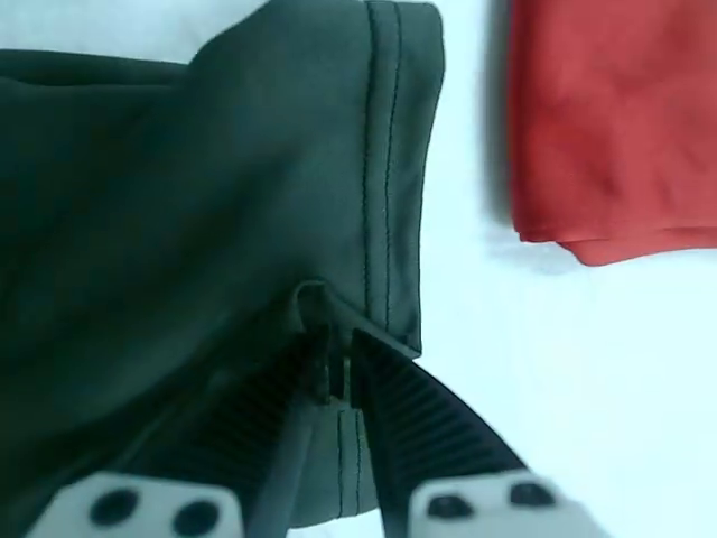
The straight-line distance between pixel x=517, y=262 and the red shirt @ x=615, y=124 is 5.0 centimeters.
The straight-line distance between pixel x=638, y=20 and pixel x=136, y=480 is 15.4 centimeters.
The straight-line distance between pixel x=599, y=124 and pixel x=282, y=371 is 10.5 centimeters.
The straight-line distance between pixel x=411, y=448 and pixel x=579, y=189 is 8.9 centimeters.
Looking at the red shirt @ x=615, y=124 and pixel x=517, y=262, what sits nearer the lens is the red shirt @ x=615, y=124.
Comparing pixel x=282, y=371 with pixel x=411, y=448, the nearer to the camera is pixel x=411, y=448.
The camera is separated from pixel x=579, y=189 by 14.0 centimeters.
The camera's distance to pixel x=599, y=124 comes out to 13.6 centimeters.
